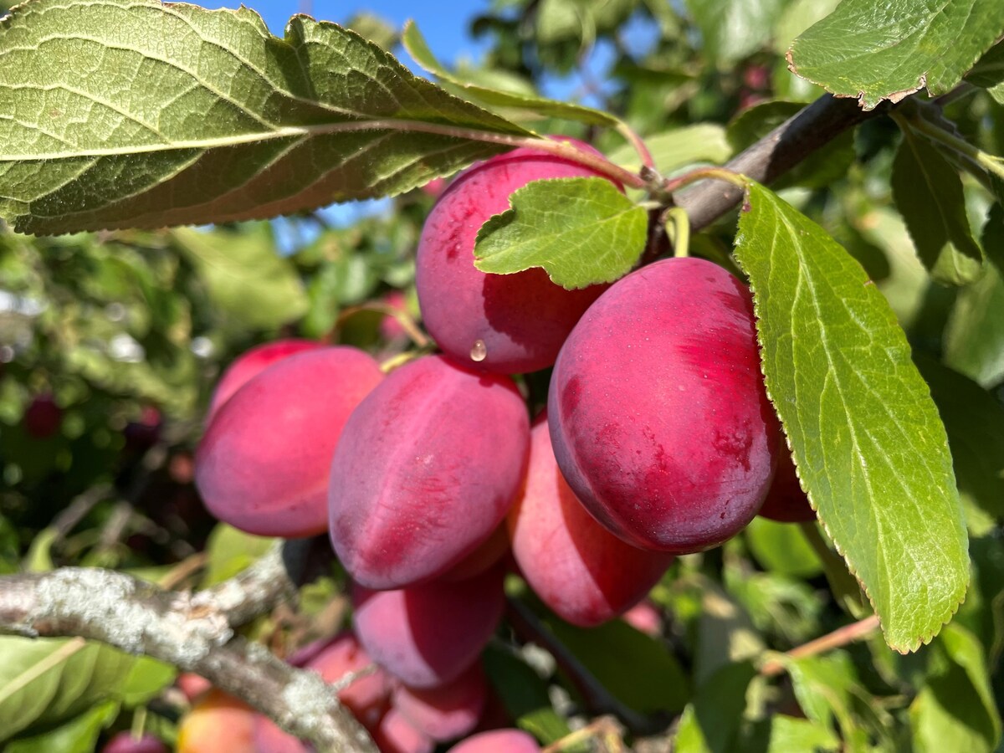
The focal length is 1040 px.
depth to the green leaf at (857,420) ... 0.165m
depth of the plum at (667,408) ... 0.163m
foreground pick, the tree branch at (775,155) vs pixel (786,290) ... pixel (786,290)
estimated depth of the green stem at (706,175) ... 0.195m
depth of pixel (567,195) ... 0.184m
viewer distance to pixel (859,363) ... 0.168m
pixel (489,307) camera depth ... 0.189m
